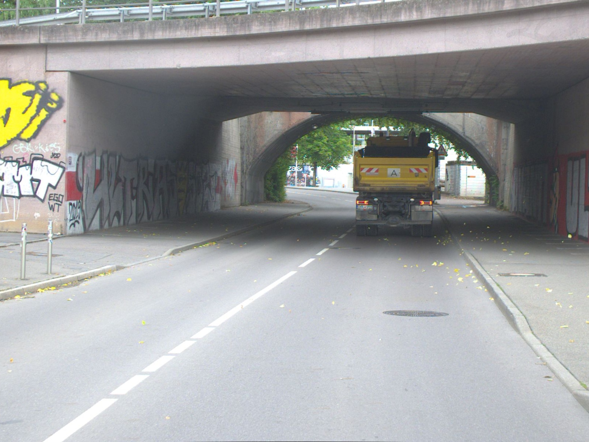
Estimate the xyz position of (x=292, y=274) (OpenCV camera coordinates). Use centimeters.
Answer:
(-5, 100, 2375)

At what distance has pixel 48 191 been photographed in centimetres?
3433

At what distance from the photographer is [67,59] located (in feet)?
112

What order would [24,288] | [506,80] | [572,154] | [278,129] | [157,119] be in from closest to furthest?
[24,288], [506,80], [572,154], [157,119], [278,129]

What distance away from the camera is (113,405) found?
30.4ft

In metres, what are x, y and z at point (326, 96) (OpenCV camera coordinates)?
(1.18, -4.57, 46.59)

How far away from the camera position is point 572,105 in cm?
4131

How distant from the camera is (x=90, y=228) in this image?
35.3 m

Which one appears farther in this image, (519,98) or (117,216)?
(519,98)

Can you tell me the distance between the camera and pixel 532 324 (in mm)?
14491

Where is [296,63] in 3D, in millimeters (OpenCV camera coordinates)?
(56, -3831, 31000)

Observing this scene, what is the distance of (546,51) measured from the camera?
2763 centimetres

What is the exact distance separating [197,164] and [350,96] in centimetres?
815

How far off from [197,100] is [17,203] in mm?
13495

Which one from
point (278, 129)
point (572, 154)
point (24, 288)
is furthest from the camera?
point (278, 129)

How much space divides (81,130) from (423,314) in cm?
1932

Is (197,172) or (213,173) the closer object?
(197,172)

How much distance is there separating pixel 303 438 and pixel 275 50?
23.6m

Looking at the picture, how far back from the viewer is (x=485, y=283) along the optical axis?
21658mm

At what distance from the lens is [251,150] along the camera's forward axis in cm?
6952

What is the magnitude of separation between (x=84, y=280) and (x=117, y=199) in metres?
16.9

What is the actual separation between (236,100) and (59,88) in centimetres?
1627

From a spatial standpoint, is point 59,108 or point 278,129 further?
point 278,129
